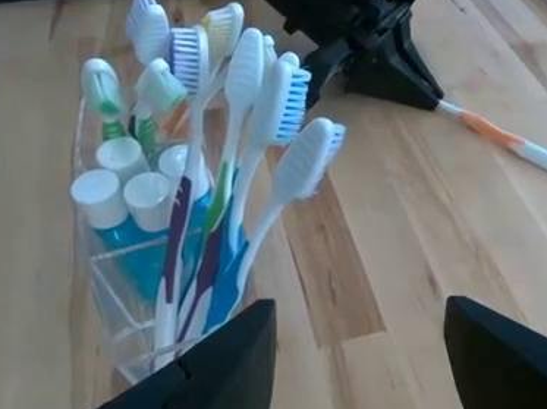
The forward distance from the fingertips along the tool axis to the toothbrush at [534, 153] is 28 centimeters.
The off-center distance of the toothbrush at [534, 153] from the gripper centerline is 16 centimeters right.
